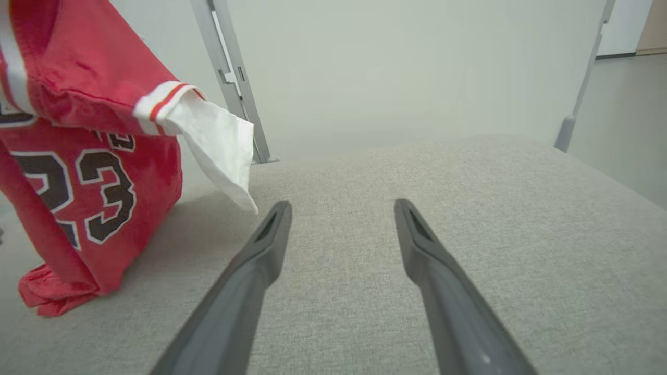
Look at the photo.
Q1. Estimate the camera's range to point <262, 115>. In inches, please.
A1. 28.6 inches

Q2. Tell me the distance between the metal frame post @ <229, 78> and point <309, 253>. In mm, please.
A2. 604 millimetres

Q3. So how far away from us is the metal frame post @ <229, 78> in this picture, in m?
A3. 0.673 metres

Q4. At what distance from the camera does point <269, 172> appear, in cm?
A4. 42.1 centimetres

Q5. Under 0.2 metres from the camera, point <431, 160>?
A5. no

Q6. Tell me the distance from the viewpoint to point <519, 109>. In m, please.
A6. 0.758 metres

